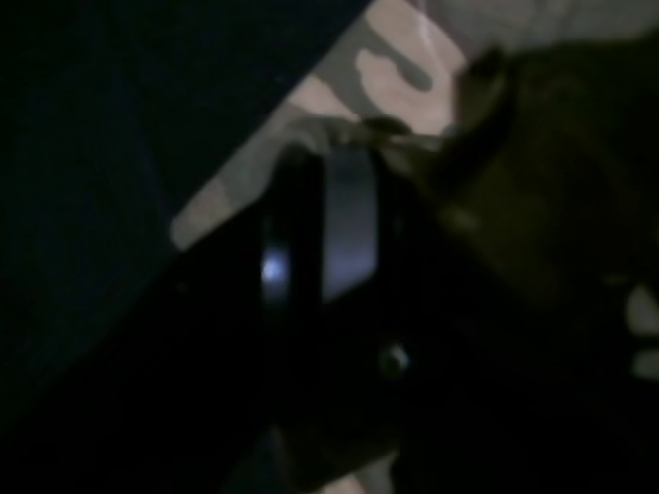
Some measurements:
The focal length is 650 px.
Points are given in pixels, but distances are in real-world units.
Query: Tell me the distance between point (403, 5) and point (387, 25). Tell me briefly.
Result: About 0.6 cm apart.
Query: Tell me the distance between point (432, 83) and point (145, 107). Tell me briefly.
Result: About 12.4 cm apart.
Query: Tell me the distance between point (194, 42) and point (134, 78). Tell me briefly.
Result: About 3.3 cm apart.
